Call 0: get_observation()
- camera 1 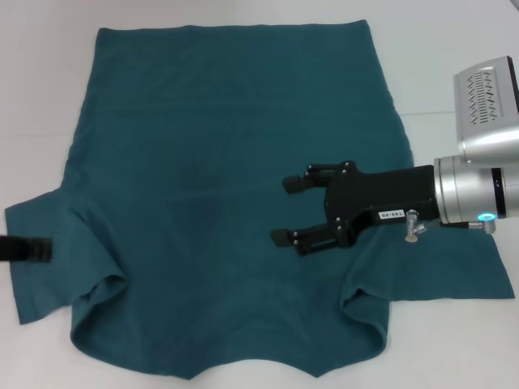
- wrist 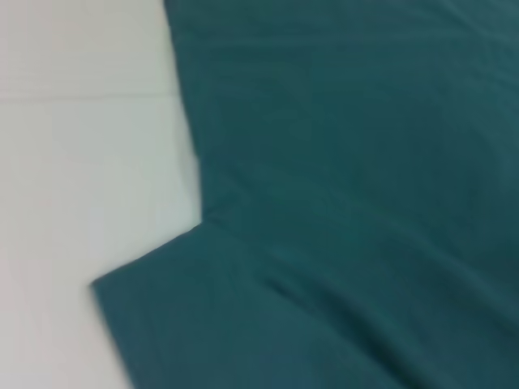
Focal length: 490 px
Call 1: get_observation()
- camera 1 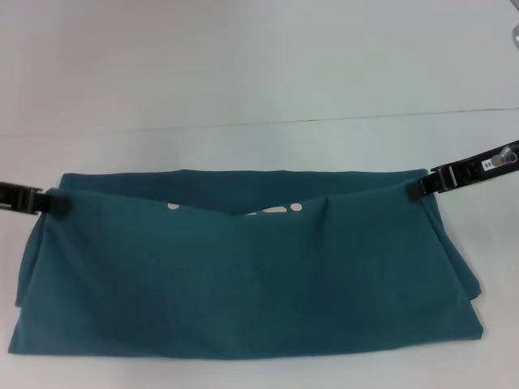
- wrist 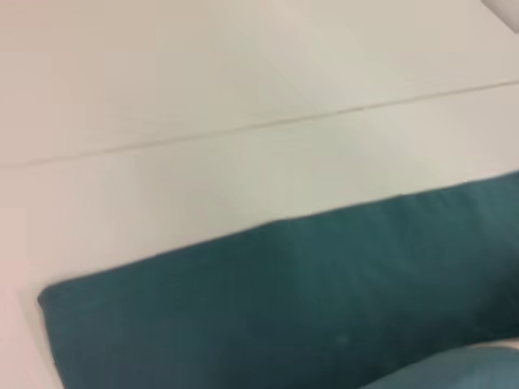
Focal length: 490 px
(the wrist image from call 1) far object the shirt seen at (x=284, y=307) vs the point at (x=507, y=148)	The point at (x=507, y=148).
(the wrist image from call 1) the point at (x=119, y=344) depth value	29.6 centimetres.
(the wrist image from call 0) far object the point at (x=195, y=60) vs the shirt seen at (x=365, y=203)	The point at (x=195, y=60).
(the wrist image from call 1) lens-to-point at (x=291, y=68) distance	53.6 centimetres.
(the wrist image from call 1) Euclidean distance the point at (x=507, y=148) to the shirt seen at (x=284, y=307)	38.5 centimetres.
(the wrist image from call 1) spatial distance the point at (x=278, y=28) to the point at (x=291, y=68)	7.2 centimetres.
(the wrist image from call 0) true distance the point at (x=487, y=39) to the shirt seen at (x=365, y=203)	24.0 centimetres.
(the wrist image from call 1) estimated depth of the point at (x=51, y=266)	31.4 centimetres.
